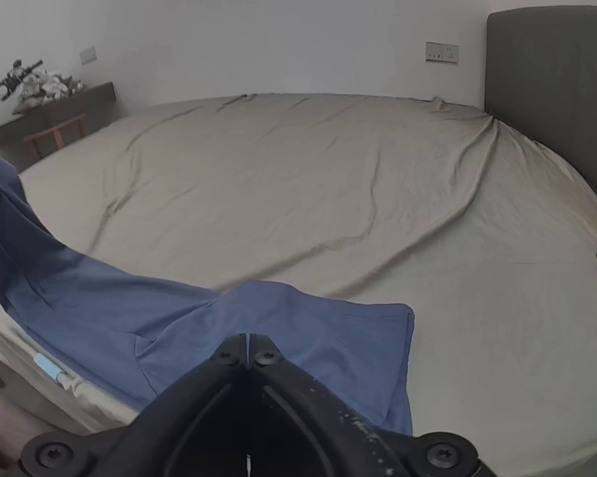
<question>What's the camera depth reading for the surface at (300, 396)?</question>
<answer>It's about 0.069 meters away.</answer>
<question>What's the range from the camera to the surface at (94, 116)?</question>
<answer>1.433 meters or so.</answer>
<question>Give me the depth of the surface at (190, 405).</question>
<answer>The surface at (190, 405) sits about 0.062 meters away.</answer>
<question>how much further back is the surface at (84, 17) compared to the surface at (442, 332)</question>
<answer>0.819 meters farther.</answer>
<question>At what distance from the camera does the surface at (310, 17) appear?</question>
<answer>I'd say 1.089 meters.</answer>
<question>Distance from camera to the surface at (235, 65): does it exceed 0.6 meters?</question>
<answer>yes</answer>
